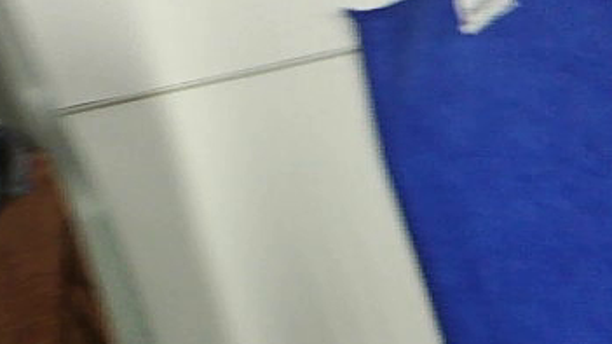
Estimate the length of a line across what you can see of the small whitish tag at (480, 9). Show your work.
Physical size ≈ 3.2 cm
Edges: (455, 14), (517, 2)
Apparent size = √((517 - 455)² + (14 - 2)²) = 63 px
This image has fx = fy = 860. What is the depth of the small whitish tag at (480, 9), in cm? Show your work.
Depth = focal length · physical size / apparent size = 860 · 3.2 / 63 = 43.7 cm
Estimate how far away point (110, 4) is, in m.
0.45
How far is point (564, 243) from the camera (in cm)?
41.5
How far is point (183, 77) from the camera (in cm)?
44.2
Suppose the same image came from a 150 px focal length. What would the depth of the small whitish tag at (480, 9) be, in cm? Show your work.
Depth = focal length · physical size / apparent size = 150 · 3.2 / 63 = 7.6 cm
